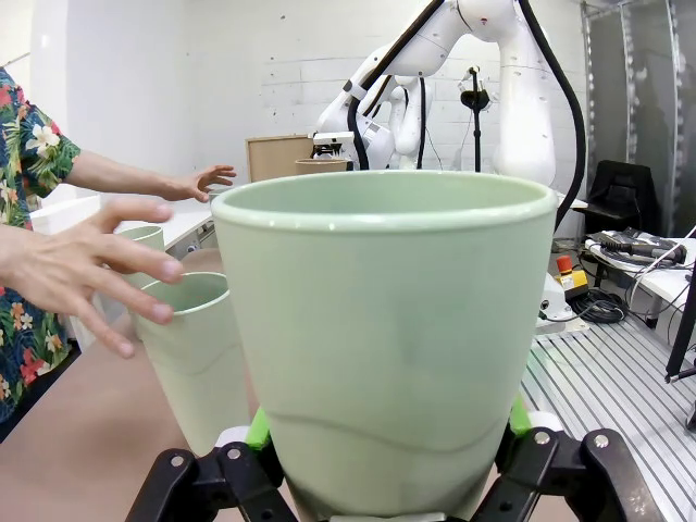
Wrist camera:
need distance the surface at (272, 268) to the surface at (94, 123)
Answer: 2.239m
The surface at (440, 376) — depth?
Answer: 0.073m
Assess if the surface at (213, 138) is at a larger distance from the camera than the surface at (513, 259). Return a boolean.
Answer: True
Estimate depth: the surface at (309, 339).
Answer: 0.072m
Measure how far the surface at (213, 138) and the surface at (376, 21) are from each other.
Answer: 1.801m
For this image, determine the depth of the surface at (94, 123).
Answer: 1.686m
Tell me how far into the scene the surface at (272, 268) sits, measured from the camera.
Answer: 0.069m
